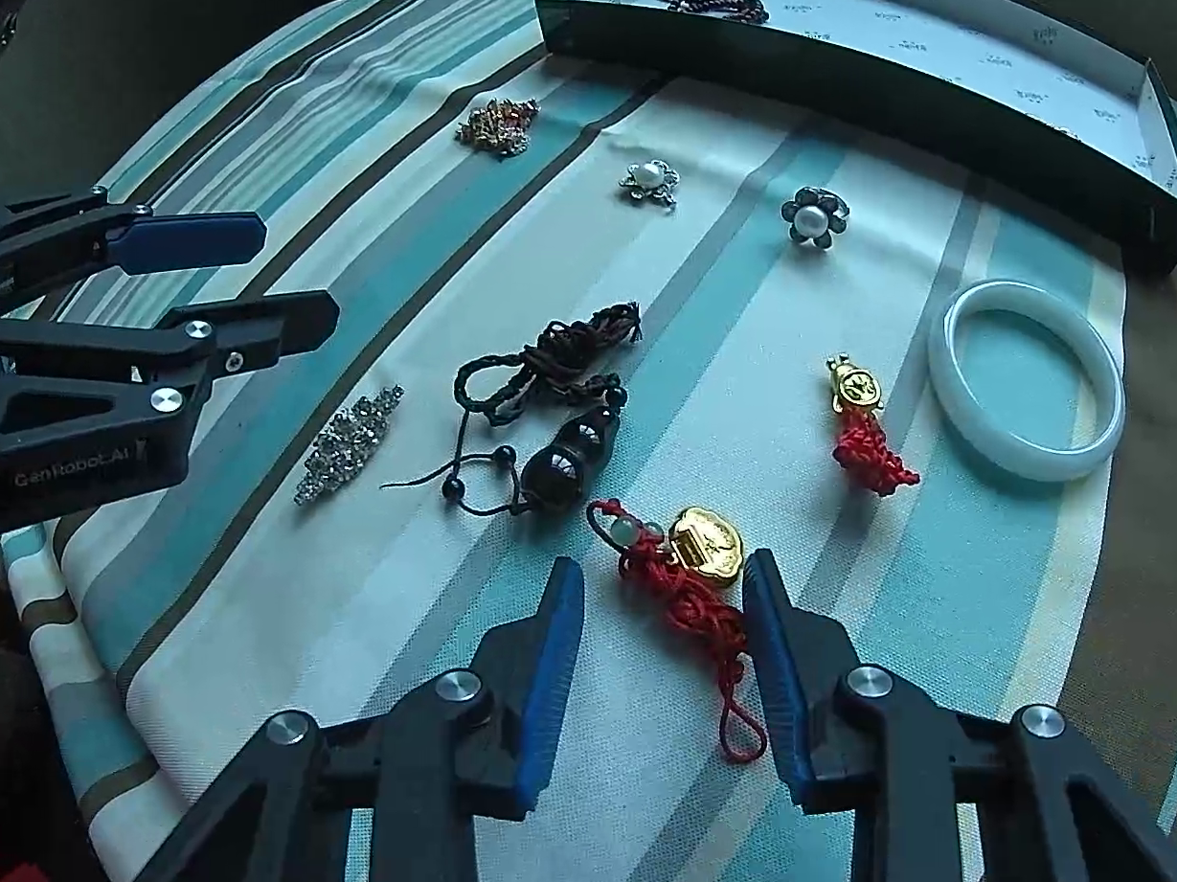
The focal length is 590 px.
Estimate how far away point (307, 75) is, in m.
0.31
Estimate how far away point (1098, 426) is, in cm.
14.5
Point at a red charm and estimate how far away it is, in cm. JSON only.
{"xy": [691, 604], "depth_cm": 12.5}
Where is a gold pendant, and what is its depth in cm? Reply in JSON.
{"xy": [707, 544], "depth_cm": 13.3}
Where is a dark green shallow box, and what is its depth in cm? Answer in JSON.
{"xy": [941, 64], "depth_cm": 25.8}
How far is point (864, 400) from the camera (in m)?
0.15
